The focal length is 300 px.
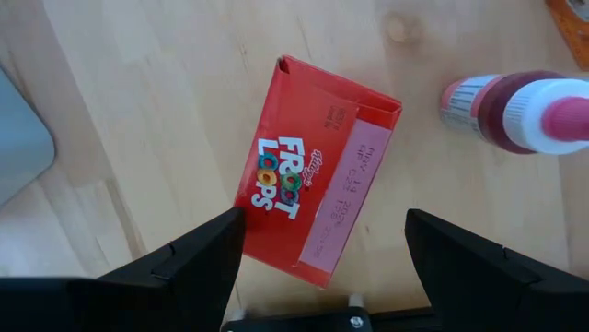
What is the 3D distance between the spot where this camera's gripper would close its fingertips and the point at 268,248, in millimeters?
23

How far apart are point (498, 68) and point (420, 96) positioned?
0.050m

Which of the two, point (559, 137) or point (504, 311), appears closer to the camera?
point (504, 311)

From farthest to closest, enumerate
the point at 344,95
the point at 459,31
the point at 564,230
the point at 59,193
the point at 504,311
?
the point at 59,193, the point at 564,230, the point at 459,31, the point at 344,95, the point at 504,311

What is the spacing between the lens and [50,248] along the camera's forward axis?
28.8cm

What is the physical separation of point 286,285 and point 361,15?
21.6 centimetres

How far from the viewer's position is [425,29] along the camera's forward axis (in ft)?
0.623

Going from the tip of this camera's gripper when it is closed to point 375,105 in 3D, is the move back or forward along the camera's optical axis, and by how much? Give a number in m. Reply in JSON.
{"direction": "back", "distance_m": 0.017}

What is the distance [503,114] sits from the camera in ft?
0.373

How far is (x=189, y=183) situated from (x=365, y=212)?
144mm

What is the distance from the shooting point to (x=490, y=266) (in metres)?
0.065

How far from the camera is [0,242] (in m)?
0.296

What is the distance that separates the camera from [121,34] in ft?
0.733

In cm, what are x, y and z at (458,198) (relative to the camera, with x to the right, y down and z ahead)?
(11.7, 2.2, 21.4)

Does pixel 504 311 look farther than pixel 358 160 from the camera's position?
No

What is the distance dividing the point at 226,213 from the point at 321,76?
2.12 inches

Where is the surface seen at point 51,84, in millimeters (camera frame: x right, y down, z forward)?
(-204, -70, 244)

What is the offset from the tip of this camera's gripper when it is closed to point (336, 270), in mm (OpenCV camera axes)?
(22, 64, 135)

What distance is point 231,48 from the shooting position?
0.698ft

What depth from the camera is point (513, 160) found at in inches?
7.92

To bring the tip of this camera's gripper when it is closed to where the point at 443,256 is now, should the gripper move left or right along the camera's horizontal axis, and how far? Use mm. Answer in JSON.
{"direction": "right", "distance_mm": 31}

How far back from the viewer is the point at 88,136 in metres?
0.250

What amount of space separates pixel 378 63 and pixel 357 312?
0.607ft

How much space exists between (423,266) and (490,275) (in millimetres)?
29

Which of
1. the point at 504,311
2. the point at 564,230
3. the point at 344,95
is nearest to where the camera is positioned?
the point at 504,311

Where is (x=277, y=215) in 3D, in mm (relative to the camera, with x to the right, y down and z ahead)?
(-7, 16, 105)

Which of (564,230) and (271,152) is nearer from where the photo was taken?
(271,152)
